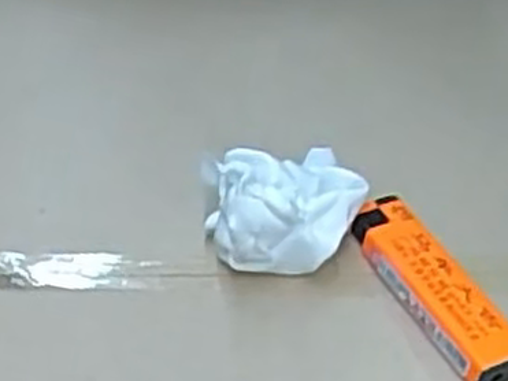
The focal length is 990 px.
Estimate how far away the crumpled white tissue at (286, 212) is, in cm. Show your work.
Opposite edges: (209, 184), (368, 184)
Physical size ≈ 5.7 cm
Size in the image = 368 - 209 = 159 px
Depth = focal length · physical size / size in the image = 990 · 5.7 / 159 = 35.5 cm
